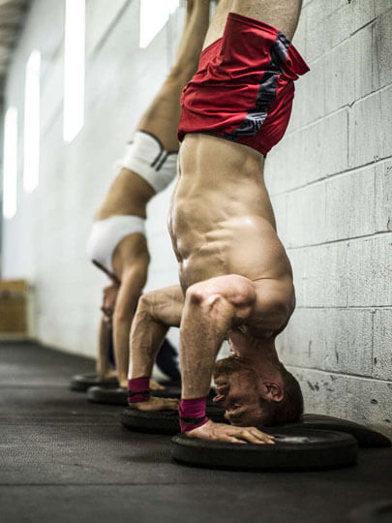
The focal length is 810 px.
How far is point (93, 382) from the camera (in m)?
5.03
